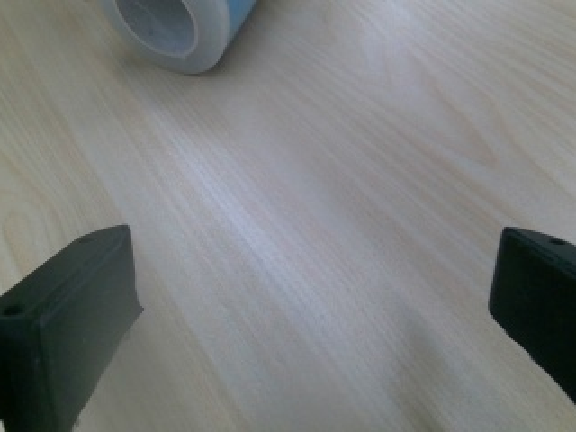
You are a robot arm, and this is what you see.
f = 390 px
please estimate depth for point (45, 74)
(Unit: m) Return JSON. -> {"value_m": 0.181}
Give me the depth of point (188, 319). (Unit: m) Return JSON. -> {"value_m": 0.133}
From where this photo was taken, how far away is point (441, 371), in m? Return JSON. -> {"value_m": 0.126}
please estimate depth for point (537, 87)
(Unit: m) Return JSON. -> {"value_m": 0.182}
Give an estimate of the distance between point (395, 162) and point (441, 371). (Unit: m) Return JSON. -> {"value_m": 0.081}
Kindly provide the distance between point (537, 87) and point (256, 188). (Unit: m) Return JSON. -> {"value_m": 0.139}
